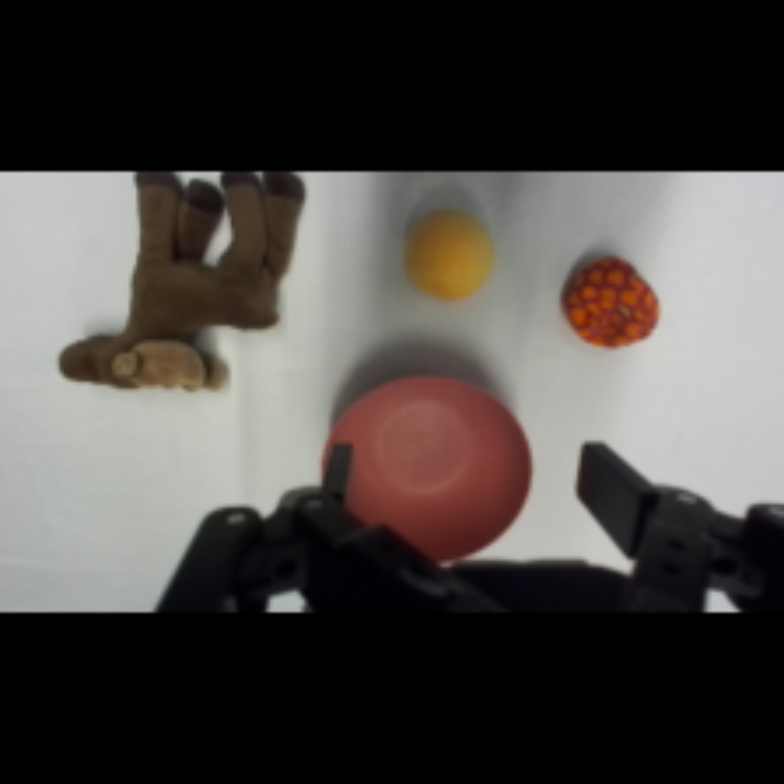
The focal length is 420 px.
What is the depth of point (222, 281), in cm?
31.6
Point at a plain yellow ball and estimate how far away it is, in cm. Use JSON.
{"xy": [449, 253], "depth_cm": 30.3}
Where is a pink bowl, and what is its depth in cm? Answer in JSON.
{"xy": [428, 463], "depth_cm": 41.3}
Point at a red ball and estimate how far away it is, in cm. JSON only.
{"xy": [610, 302], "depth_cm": 32.2}
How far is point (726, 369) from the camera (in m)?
0.38
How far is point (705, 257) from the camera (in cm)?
35.2
